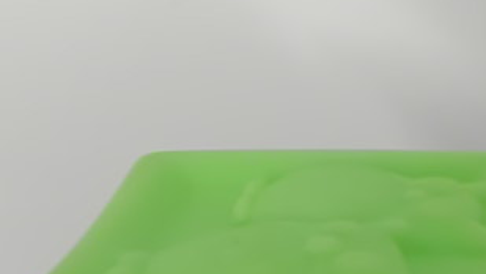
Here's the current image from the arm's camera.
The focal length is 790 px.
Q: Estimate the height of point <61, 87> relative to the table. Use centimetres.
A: 0.0 centimeters.
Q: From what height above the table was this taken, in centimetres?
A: 22.5 centimeters.
